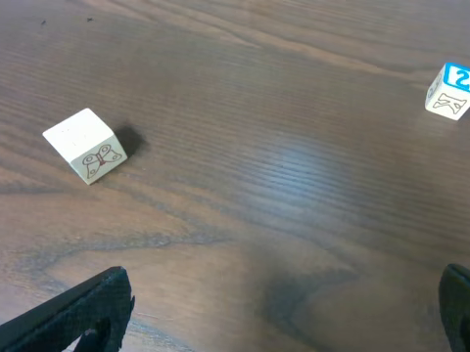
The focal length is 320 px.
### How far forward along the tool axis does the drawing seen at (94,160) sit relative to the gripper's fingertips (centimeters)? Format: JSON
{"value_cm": 11}

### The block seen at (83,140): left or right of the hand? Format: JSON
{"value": "left"}

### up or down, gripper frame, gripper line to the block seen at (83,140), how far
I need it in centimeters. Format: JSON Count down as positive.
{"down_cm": -1}

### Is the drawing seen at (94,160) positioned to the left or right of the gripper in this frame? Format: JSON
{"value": "left"}

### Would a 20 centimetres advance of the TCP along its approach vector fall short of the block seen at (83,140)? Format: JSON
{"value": false}

